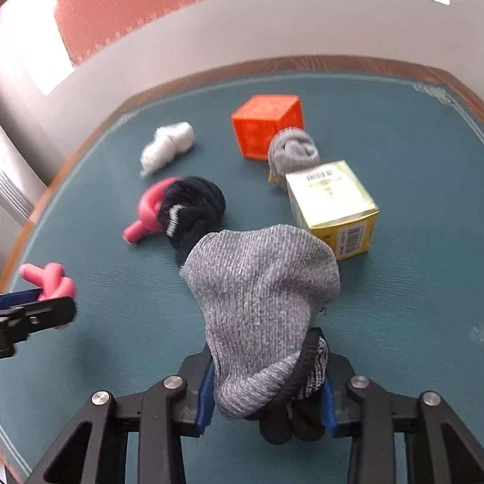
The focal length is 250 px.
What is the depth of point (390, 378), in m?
0.130
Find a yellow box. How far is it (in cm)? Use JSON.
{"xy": [332, 204], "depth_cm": 14.2}
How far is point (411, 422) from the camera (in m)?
0.061
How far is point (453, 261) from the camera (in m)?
0.154
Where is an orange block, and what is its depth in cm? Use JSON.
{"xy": [262, 116], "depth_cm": 20.0}
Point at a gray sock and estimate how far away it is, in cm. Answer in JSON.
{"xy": [260, 287], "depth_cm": 9.7}
